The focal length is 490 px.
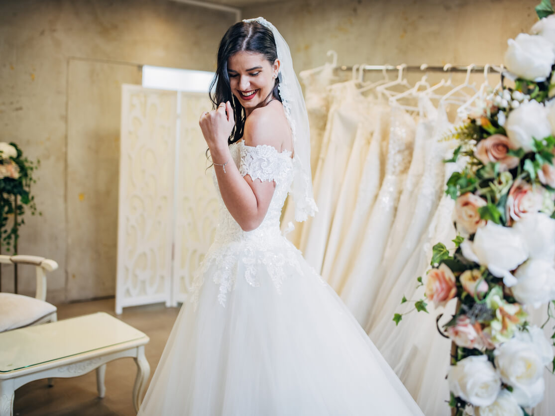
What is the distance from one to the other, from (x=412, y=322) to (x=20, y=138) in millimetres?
3501

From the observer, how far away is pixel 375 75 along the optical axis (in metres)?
3.64

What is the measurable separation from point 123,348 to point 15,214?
2101mm

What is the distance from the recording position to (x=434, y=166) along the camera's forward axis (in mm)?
2673

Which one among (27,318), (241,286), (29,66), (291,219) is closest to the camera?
(241,286)

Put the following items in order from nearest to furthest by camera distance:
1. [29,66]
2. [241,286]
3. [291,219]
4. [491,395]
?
1. [491,395]
2. [241,286]
3. [291,219]
4. [29,66]

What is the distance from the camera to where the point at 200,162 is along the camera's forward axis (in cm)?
439

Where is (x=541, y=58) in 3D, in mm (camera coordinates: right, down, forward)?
(549, -310, 1004)

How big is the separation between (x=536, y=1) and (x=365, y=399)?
2525 millimetres

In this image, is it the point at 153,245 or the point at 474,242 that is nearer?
the point at 474,242

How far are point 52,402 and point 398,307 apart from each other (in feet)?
6.45

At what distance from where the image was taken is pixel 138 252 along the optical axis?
4.28 m

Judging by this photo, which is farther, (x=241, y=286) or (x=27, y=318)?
(x=27, y=318)

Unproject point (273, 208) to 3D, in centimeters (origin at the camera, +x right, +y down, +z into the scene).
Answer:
(-2, 0, 167)

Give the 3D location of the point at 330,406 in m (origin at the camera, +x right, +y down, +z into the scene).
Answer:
(0.16, 0.59, 1.45)

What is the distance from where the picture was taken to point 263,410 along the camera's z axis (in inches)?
56.1

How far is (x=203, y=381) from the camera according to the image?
4.82ft

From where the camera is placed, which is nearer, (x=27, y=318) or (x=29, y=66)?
(x=27, y=318)

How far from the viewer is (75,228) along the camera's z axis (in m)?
4.44

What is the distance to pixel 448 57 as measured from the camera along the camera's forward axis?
3.22 metres

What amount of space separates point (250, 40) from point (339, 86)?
174 cm

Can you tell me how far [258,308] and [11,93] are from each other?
3.53 metres

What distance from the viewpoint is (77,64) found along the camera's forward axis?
4.28 m
